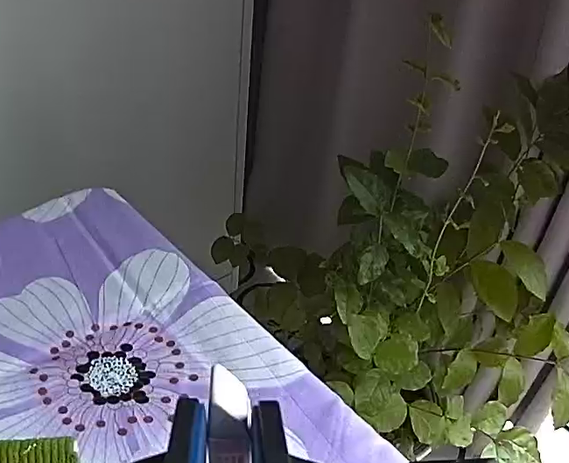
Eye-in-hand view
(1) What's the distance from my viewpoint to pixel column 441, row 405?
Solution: 607 millimeters
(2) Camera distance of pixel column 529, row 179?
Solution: 563 millimeters
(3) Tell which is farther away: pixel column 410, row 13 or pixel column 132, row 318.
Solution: pixel column 410, row 13
